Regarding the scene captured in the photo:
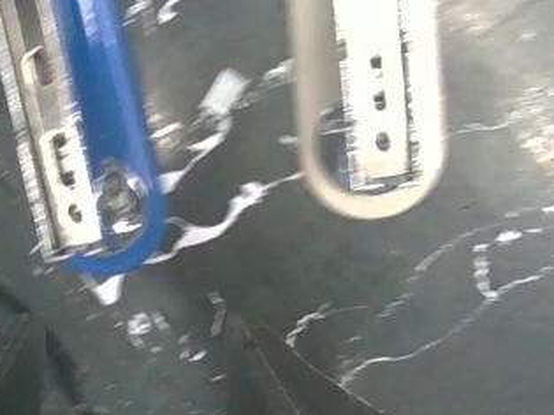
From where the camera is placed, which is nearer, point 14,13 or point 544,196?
point 14,13

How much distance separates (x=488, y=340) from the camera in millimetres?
226

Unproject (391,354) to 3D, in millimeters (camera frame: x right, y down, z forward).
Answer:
(31, 42, 227)

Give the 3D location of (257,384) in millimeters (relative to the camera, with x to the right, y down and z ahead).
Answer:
(-3, 25, 110)

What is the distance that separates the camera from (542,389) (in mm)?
229

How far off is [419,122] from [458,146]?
0.043ft

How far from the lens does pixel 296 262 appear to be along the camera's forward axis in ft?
0.726

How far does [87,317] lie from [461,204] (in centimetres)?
11.4

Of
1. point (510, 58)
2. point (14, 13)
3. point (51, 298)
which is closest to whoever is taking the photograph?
point (14, 13)

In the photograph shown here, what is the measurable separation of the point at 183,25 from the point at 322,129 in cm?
4.7

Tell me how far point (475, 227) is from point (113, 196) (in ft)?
0.328

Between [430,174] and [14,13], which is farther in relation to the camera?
[430,174]

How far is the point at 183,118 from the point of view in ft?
0.696

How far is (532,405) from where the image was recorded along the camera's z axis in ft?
0.756

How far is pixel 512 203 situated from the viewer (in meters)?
0.217

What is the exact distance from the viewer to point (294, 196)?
0.217 metres

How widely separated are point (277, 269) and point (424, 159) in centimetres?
5.0

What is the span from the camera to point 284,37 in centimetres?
20.7

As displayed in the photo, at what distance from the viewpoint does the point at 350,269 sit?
0.222 metres

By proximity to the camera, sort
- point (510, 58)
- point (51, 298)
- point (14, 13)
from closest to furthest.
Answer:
point (14, 13) → point (510, 58) → point (51, 298)

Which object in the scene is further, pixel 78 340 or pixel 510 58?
pixel 78 340

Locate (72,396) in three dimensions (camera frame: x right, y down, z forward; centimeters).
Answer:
(-6.5, 6.1, 23.7)
